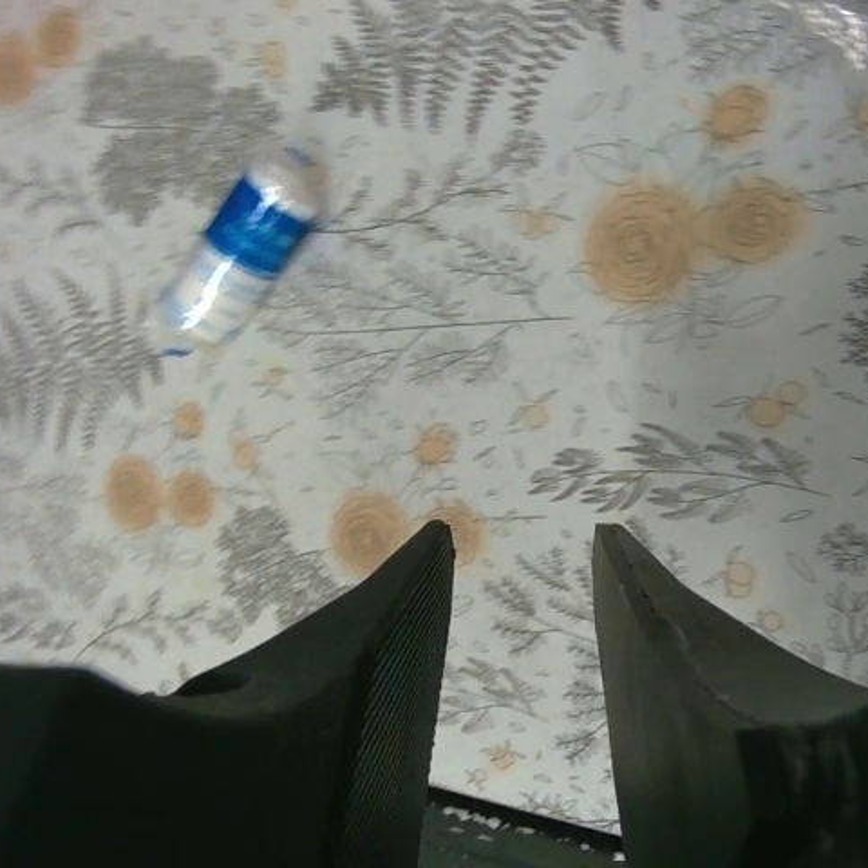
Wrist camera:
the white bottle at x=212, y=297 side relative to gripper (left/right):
Left.
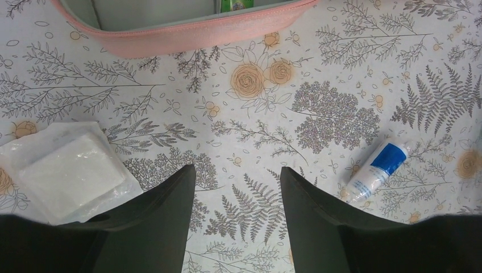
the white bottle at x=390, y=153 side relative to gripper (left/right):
Right.
